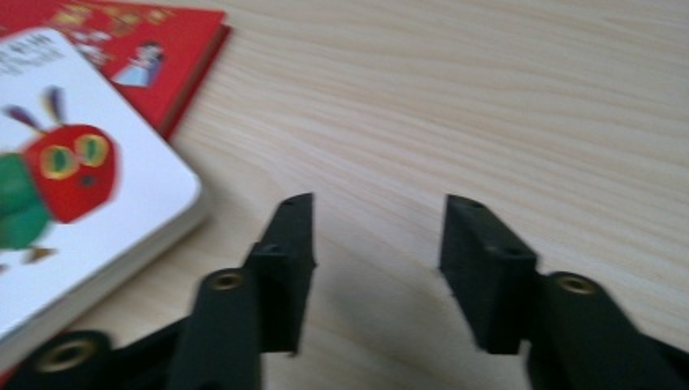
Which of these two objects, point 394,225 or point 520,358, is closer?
point 520,358

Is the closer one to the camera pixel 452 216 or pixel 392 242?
pixel 452 216

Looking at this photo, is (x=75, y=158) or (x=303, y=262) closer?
(x=303, y=262)

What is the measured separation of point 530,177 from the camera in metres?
0.137

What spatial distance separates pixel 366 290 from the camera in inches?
4.59

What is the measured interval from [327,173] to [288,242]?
7.0 cm

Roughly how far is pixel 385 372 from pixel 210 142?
0.111m

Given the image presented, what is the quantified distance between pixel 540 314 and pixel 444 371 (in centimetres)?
5.0

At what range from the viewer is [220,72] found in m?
0.171

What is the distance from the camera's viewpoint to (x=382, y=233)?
12.7cm

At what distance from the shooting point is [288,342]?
0.236ft

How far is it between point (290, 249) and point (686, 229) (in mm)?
144

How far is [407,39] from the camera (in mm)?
181

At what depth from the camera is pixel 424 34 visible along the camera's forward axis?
182 millimetres

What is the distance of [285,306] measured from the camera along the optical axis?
0.230 feet

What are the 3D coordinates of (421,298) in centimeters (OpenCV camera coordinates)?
(2.5, 3.4, 11.5)

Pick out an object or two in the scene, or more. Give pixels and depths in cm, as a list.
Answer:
- white caterpillar book (82, 187): 11.1 cm
- red book (155, 49): 16.4 cm

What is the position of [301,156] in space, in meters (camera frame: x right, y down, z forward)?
(-0.017, -0.016, 0.144)
